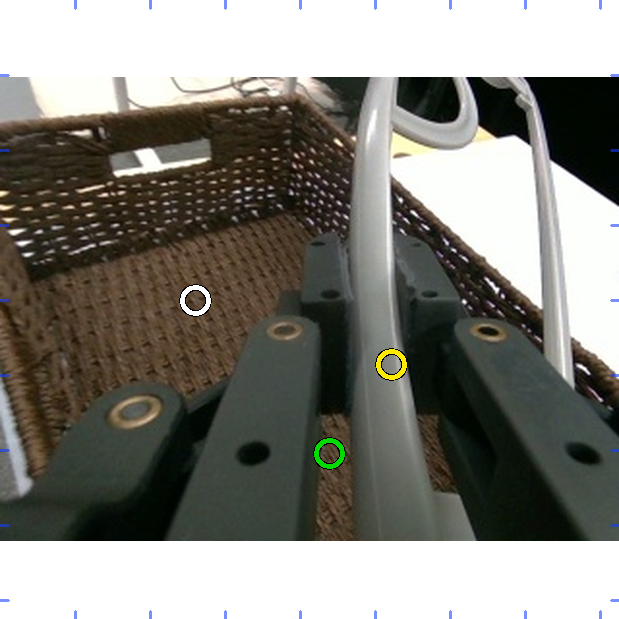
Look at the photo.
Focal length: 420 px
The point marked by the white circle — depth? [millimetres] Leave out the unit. 359
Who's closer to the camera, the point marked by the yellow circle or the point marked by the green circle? point marked by the yellow circle
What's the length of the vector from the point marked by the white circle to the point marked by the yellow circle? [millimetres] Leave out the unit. 298
